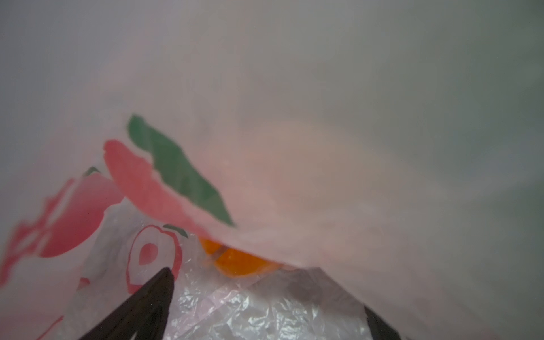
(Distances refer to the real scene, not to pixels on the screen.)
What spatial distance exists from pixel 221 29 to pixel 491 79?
0.671 ft

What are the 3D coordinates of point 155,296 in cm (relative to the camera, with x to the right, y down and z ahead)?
(-4.7, 5.0, 8.0)

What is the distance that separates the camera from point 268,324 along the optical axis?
0.121m

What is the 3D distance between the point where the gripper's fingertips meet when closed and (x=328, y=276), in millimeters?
48

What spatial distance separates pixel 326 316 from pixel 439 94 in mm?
153

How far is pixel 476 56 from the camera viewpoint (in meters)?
0.128

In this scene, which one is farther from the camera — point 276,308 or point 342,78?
point 342,78

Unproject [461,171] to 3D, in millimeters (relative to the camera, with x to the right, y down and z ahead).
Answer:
(122, 1, 119)

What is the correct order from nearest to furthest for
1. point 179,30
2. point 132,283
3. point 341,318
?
1. point 341,318
2. point 132,283
3. point 179,30

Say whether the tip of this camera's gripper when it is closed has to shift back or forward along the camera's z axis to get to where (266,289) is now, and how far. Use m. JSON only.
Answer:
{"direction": "forward", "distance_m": 0.029}

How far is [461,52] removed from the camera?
130 mm

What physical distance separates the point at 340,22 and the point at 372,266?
0.545ft

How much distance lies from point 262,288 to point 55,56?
11.68 inches

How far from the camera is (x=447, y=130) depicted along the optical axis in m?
0.123

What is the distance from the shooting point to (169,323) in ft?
0.424

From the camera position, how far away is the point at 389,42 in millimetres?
139

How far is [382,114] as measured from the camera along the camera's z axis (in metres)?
0.135

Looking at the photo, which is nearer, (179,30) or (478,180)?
(478,180)

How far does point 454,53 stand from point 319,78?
90mm

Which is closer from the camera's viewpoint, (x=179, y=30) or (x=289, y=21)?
(x=289, y=21)

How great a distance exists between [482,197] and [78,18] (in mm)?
377

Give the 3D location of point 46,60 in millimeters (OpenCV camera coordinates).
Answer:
(-234, -107, 201)

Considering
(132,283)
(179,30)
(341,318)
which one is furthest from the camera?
(179,30)

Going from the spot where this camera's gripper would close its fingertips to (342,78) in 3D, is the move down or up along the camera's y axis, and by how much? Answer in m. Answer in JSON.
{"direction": "up", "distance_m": 0.114}

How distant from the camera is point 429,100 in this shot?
0.420 ft

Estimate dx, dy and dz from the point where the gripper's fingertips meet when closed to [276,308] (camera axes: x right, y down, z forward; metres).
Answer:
(0.005, 0.033, 0.026)

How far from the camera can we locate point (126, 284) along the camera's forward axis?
5.54 inches
